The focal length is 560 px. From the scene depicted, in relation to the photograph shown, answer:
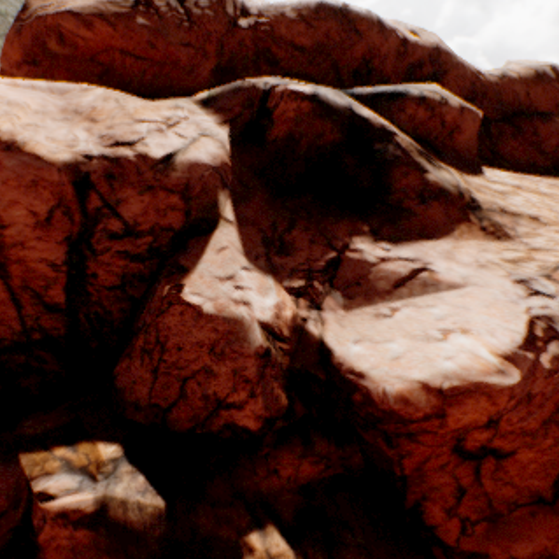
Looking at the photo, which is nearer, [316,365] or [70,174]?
[316,365]

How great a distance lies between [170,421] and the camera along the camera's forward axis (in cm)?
1483

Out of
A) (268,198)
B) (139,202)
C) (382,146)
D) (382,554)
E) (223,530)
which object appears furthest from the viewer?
(382,146)

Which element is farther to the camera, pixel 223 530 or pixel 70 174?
pixel 70 174

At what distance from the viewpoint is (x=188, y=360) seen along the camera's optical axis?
49.0 ft

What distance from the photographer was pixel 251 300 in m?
15.4

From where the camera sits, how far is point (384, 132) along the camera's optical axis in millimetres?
21806

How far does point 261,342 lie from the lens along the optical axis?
49.0 ft

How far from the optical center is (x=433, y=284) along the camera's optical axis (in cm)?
1771

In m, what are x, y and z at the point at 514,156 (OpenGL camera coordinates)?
(11.08, 5.83, -28.22)

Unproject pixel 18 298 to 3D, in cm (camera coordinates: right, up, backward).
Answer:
(-836, -61, -1718)

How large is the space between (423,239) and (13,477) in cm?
1456

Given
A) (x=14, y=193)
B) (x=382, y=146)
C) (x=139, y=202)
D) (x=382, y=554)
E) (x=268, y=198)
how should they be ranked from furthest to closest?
1. (x=382, y=146)
2. (x=268, y=198)
3. (x=139, y=202)
4. (x=14, y=193)
5. (x=382, y=554)

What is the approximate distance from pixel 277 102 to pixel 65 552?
633 inches

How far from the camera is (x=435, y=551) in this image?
14.7 metres

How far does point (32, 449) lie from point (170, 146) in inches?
413

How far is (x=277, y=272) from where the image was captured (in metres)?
17.3

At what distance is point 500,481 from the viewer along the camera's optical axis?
582 inches

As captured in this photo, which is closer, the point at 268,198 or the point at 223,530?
the point at 223,530

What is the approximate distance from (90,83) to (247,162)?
1005cm

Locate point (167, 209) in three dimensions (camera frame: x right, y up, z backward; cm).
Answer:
(-361, 222, -1760)

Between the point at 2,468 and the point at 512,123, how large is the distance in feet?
88.9

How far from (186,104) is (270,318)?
11.4 metres
